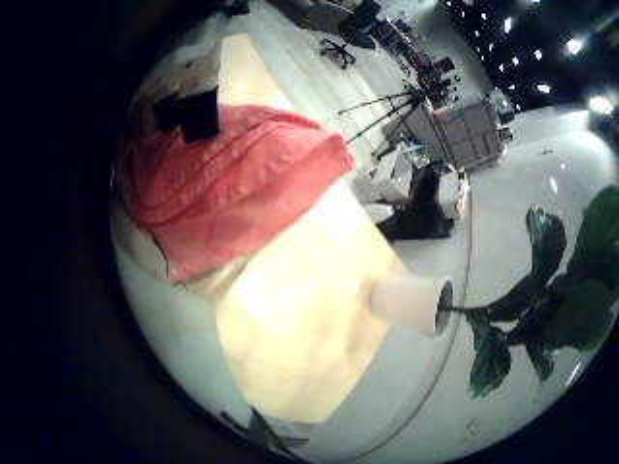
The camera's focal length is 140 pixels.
[request] How far is the spot at pixel (x=314, y=236) from me, looking through this camera? No need to be exact. Tell me briefly.
[reply] From the viewpoint of this photo, the spot at pixel (x=314, y=236) is 331 millimetres away.
[request] How far is the spot at pixel (x=320, y=84) from me, looking through this camera? No need to be exact. Tell me briefly.
[reply] From the viewpoint of this photo, the spot at pixel (x=320, y=84) is 1334 millimetres away.
[request] How far is the spot at pixel (x=399, y=248) from me, looking through this camera? No need to be exact. Tell me briefly.
[reply] From the viewpoint of this photo, the spot at pixel (x=399, y=248) is 1414 millimetres away.
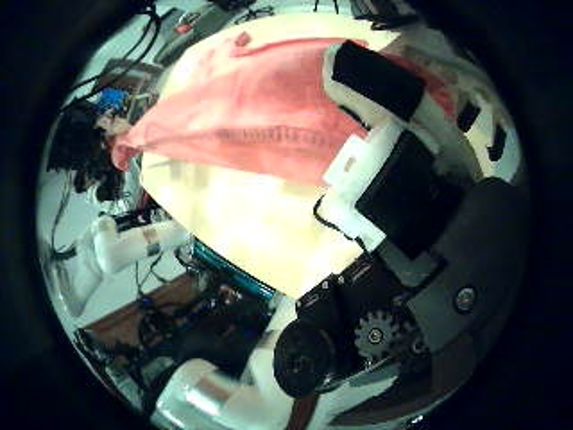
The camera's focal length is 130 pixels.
[request] How far is the spot at pixel (x=217, y=180) from me, looking through this camera? No need to be exact. Tell me briefly.
[reply] From the viewpoint of this photo, the spot at pixel (x=217, y=180) is 282 millimetres away.
[request] How far is the spot at pixel (x=282, y=326) from me, looking through this camera? No need to be exact. Tell me briefly.
[reply] From the viewpoint of this photo, the spot at pixel (x=282, y=326) is 204 millimetres away.
[request] How far is the spot at pixel (x=224, y=258) from me, looking through this camera? No need to be exact. Tell me briefly.
[reply] From the viewpoint of this photo, the spot at pixel (x=224, y=258) is 377 millimetres away.
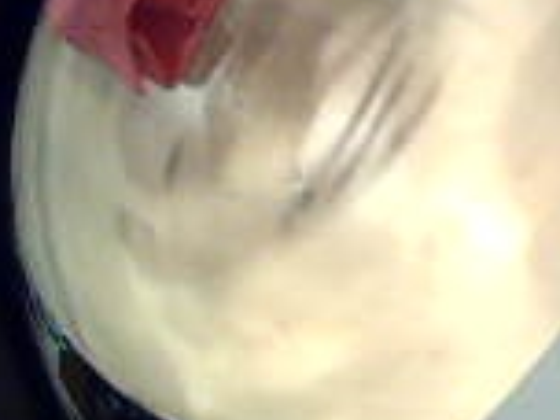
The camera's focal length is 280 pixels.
[request] How far is the spot at pixel (x=421, y=418) from me, looking through this camera? No need to be exact. Tell me briefly.
[reply] From the viewpoint of this photo, the spot at pixel (x=421, y=418) is 244 millimetres away.
[request] How far is the spot at pixel (x=385, y=274) from me, looking through this camera? No need to be exact. Tell me briefly.
[reply] From the viewpoint of this photo, the spot at pixel (x=385, y=274) is 165 millimetres away.
[request] How far is the spot at pixel (x=296, y=20) from me, looking through this camera? No need to be exact. Tell me briefly.
[reply] From the viewpoint of this photo, the spot at pixel (x=296, y=20) is 122 millimetres away.
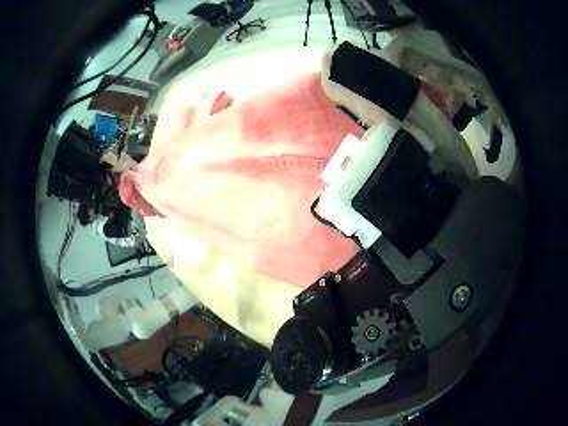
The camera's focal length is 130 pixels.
[request] How far is the spot at pixel (x=208, y=96) from me, looking through this camera? No need to be exact. Tell me briefly.
[reply] From the viewpoint of this photo, the spot at pixel (x=208, y=96) is 260 millimetres away.
[request] How far is the spot at pixel (x=229, y=284) from me, looking through this camera? No need to be exact. Tell me briefly.
[reply] From the viewpoint of this photo, the spot at pixel (x=229, y=284) is 291 millimetres away.
[request] How far is the spot at pixel (x=212, y=249) from me, looking through this camera? No need to be exact. Tell me briefly.
[reply] From the viewpoint of this photo, the spot at pixel (x=212, y=249) is 297 millimetres away.
